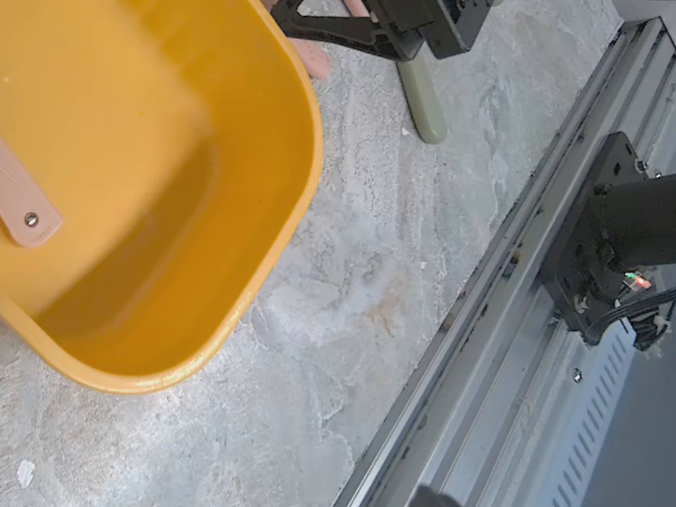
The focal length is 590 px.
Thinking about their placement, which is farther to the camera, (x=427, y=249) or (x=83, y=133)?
(x=427, y=249)

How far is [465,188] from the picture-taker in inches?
17.71

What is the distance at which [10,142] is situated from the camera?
0.711 feet

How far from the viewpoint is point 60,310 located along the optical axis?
0.745 feet

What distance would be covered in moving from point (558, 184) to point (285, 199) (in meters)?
0.339

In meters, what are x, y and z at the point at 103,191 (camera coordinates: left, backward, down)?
(0.104, -0.246, -0.025)

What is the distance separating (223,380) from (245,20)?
0.157 meters

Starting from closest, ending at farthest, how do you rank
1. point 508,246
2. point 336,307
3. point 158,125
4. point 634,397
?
point 158,125 → point 336,307 → point 508,246 → point 634,397

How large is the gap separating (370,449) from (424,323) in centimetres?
8.3

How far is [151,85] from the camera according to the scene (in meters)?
0.269

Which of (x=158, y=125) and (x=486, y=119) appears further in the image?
(x=486, y=119)

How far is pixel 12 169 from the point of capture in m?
0.209

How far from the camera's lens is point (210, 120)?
11.26 inches

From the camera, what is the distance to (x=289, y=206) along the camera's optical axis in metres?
0.243

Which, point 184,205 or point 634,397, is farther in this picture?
point 634,397

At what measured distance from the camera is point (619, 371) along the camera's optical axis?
0.545m

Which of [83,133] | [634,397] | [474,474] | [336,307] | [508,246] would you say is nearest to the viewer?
[83,133]

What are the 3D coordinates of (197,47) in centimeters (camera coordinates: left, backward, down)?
(6.5, -26.3, -9.0)

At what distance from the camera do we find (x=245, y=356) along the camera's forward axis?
298 mm

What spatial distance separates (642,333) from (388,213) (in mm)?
291

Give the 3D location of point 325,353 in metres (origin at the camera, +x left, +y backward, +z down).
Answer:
(0.011, -0.337, 0.050)

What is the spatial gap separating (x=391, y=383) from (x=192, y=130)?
18.2 centimetres

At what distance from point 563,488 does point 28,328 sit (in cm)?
40.0
